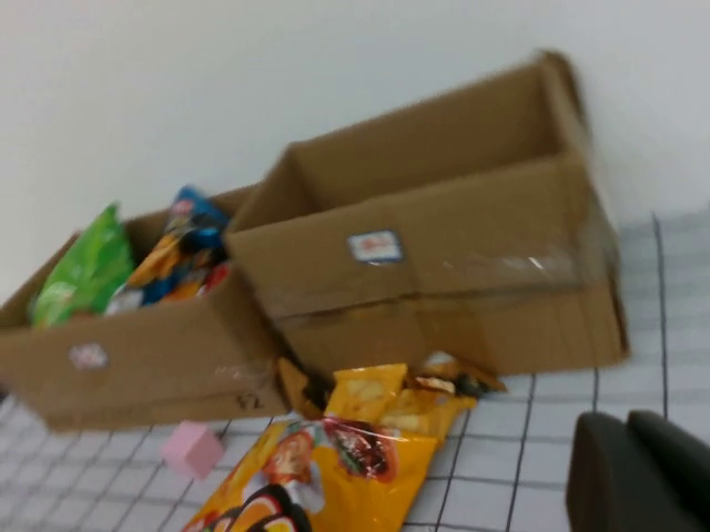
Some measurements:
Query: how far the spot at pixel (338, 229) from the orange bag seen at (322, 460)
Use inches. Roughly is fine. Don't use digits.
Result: six inches
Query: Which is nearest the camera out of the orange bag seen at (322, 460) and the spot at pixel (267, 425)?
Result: the orange bag seen at (322, 460)
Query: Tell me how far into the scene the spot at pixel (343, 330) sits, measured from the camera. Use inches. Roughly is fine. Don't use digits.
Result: twenty-one inches
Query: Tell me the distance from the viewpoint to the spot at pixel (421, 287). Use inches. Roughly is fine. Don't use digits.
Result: nineteen inches
